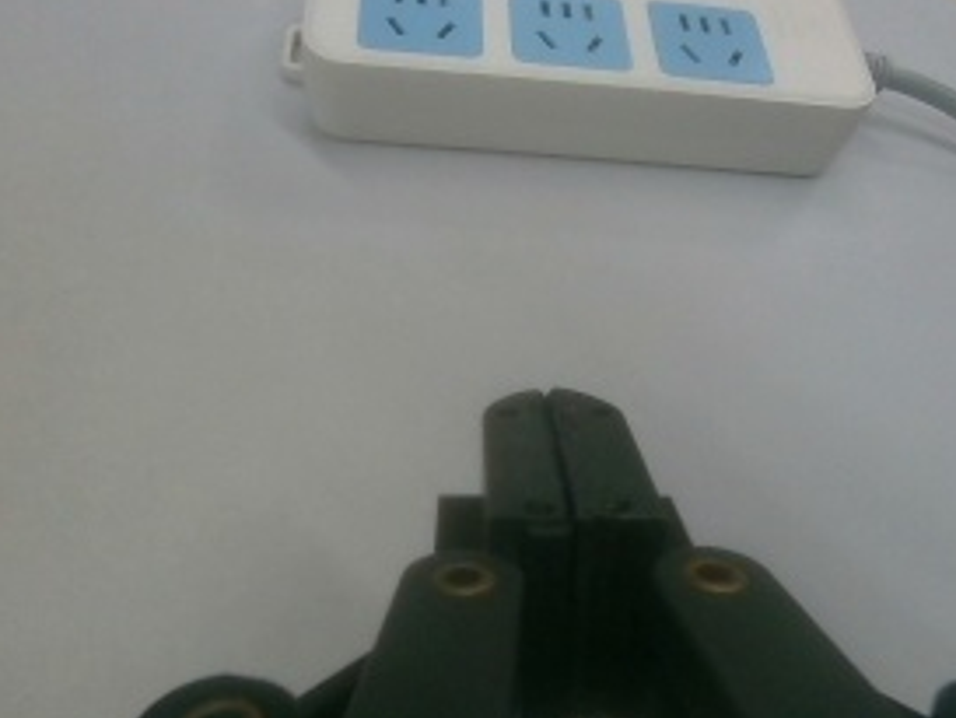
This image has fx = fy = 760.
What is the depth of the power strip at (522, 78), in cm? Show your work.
Actual size ≈ 16.8 cm
Opposite edges: (295, 78), (870, 78)
Size in the image = 870 - 295 = 575 px
Distance = focal length · actual size / size in the image = 760 · 16.8 / 575 = 22.2 cm
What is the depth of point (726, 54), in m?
0.222
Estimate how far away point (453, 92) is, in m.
0.211
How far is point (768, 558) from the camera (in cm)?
18.1
